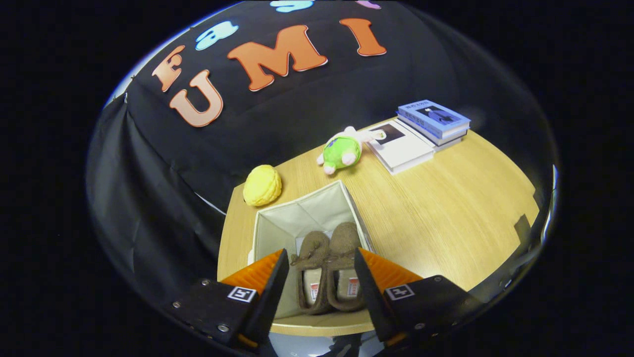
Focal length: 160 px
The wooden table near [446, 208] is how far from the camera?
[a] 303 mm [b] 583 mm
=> a
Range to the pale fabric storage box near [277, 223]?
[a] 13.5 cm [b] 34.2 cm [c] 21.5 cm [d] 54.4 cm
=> b
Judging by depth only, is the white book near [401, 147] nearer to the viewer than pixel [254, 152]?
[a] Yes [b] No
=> a
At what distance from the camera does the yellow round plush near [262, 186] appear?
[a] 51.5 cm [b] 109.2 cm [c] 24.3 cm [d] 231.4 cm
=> a
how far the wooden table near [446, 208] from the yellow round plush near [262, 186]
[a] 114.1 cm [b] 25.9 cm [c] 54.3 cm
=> c
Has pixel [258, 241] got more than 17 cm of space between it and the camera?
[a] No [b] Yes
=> b
